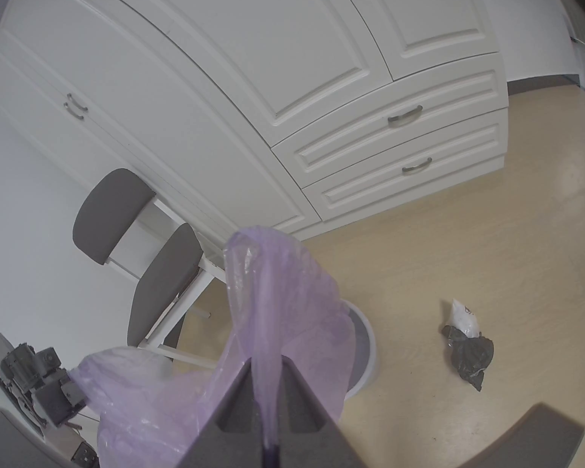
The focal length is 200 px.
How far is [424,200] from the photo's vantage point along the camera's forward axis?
70.0 centimetres

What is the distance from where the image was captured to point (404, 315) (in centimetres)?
50.6

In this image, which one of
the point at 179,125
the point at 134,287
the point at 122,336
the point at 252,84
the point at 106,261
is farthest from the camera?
the point at 134,287

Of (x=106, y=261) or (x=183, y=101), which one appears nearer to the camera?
(x=183, y=101)

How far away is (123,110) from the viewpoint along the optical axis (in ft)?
1.420

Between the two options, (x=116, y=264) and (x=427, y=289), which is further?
(x=116, y=264)

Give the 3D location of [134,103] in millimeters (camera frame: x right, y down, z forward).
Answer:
(-465, -422, 426)

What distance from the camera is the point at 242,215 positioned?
802mm

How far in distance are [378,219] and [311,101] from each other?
503 millimetres

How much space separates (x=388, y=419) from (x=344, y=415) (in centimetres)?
12.5

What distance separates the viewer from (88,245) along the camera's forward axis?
0.515 meters

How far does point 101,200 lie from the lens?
52.4 centimetres

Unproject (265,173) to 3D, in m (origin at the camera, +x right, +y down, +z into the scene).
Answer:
(-0.089, -0.206, 0.655)

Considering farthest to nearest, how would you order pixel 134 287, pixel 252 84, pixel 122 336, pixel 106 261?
pixel 134 287, pixel 122 336, pixel 106 261, pixel 252 84

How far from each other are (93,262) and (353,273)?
4.151 feet

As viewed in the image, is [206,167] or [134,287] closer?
[206,167]

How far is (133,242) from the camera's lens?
3.130 ft

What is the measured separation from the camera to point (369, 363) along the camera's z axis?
0.945 feet

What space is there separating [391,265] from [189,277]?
2.050 ft

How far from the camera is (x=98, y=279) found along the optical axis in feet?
2.314

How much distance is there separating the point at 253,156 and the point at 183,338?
41.74 inches

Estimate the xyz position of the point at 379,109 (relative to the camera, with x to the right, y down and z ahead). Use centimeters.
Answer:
(24.7, -34.7, 48.5)

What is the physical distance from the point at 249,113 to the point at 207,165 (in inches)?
9.15
